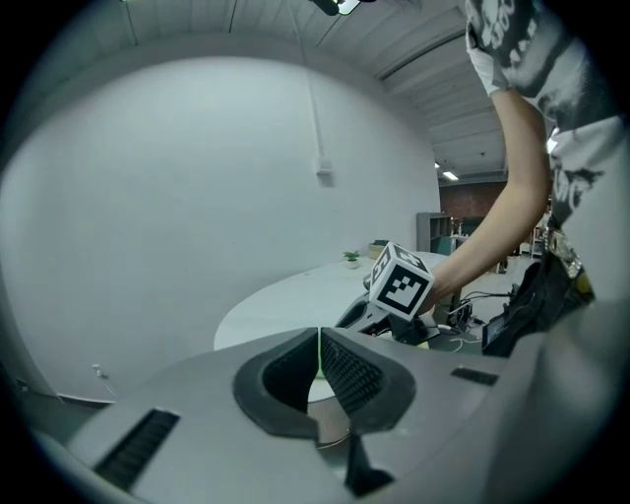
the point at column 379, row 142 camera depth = 1011 mm.
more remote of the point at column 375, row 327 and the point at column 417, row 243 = The point at column 417, row 243.
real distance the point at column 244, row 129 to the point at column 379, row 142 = 1027 mm.
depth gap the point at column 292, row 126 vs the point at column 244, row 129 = 112 mm.
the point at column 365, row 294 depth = 272 mm.
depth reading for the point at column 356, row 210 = 957 mm.
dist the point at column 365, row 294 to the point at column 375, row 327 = 78 mm.
